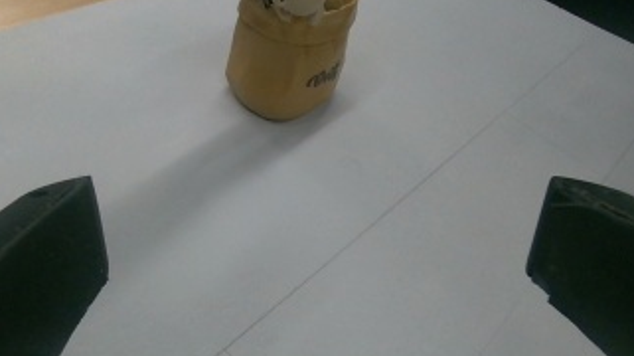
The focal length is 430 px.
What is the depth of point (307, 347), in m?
0.21
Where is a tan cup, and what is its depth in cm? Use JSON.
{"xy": [285, 54], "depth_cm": 26.5}
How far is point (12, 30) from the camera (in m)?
0.32
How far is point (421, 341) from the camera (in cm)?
22.7
